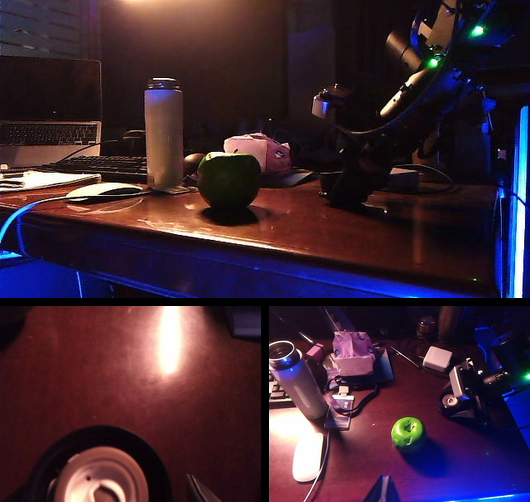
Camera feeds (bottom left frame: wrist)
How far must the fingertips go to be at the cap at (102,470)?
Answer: That's about 14 millimetres.
